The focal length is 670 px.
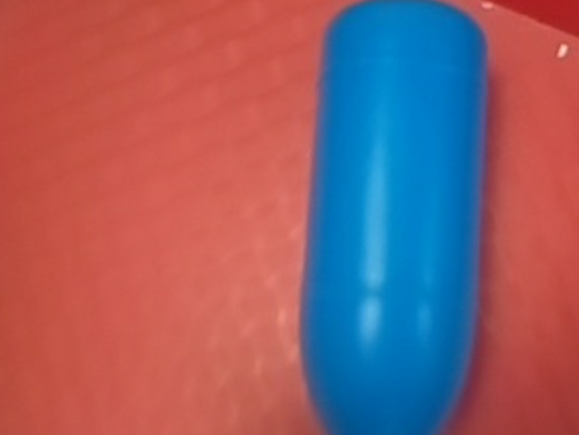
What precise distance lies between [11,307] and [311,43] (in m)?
0.093

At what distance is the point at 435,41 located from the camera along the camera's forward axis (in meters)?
0.129

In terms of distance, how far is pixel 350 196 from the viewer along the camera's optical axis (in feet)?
0.414

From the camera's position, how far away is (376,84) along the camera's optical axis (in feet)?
0.422

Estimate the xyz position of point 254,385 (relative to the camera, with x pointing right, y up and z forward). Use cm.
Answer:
(-0.8, -3.6, 14.6)

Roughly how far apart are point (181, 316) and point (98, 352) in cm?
2.1

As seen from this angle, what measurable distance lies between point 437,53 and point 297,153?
0.130ft

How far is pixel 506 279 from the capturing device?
136 millimetres

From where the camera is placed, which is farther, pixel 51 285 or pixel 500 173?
pixel 51 285

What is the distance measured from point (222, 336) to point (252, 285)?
13 mm

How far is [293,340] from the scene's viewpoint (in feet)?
0.477

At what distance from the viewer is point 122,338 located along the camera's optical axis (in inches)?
6.13

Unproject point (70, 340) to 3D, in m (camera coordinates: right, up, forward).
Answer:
(-0.050, -0.028, 0.159)

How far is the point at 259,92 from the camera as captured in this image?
15.8 centimetres

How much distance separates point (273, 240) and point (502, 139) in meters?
0.055

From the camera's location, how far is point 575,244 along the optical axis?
5.27 inches

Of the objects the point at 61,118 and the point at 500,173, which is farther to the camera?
the point at 61,118

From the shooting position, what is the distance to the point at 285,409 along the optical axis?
143mm

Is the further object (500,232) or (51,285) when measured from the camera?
(51,285)

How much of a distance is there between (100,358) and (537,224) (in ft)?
0.332

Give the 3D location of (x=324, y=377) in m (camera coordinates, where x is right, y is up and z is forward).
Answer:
(0.006, -0.029, 0.121)
